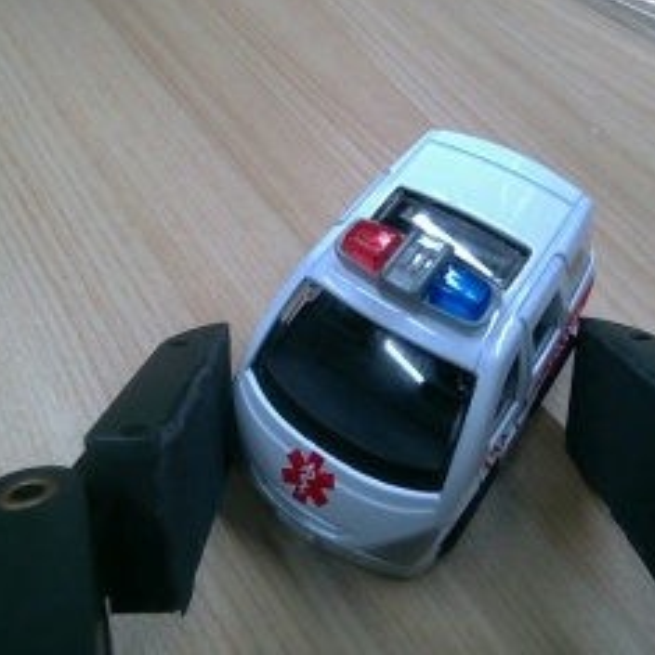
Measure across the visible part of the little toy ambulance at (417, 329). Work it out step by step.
Real size ≈ 6.0 cm
Edges: (298, 533), (520, 156)
Size in pixels = √((520 − 298)² + (533 − 156)²) = 438 px
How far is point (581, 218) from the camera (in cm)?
8.1
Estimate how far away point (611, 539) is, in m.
0.098
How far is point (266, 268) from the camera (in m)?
0.128
